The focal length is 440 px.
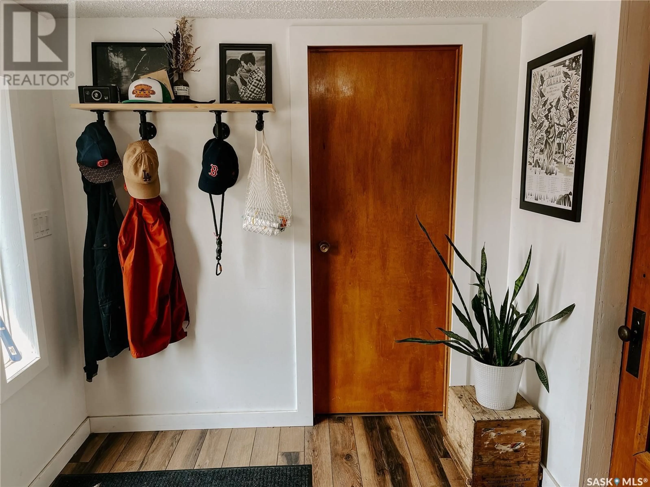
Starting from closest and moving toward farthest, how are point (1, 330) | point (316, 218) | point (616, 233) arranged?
point (616, 233) < point (1, 330) < point (316, 218)

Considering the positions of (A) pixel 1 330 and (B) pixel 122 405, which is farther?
(B) pixel 122 405

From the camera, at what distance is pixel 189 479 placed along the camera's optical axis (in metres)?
2.11

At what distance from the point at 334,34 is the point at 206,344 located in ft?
5.71

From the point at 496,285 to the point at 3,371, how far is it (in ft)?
7.55

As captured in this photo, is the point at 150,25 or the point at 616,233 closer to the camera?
the point at 616,233

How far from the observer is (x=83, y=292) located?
2.27m

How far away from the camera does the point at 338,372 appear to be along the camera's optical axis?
2.56m

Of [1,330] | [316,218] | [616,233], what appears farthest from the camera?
[316,218]

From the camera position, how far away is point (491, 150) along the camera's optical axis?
2273mm

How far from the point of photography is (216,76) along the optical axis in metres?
2.19

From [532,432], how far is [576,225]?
92 centimetres

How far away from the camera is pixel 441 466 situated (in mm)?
2178

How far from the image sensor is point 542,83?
77.2 inches

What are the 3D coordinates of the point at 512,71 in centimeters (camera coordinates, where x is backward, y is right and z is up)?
(-221, 93, 85)

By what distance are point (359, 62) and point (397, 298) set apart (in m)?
1.27

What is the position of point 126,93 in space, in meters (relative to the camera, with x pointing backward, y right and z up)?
(-2.17, -0.97, 0.73)

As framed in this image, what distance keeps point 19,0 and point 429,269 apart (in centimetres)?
228

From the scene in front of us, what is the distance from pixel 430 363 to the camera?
256 centimetres

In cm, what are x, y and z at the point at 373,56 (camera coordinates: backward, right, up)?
(-226, 25, 95)

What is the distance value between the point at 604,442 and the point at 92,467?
2303 mm

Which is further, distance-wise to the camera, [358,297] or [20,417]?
[358,297]

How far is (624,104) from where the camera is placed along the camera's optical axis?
4.91 feet
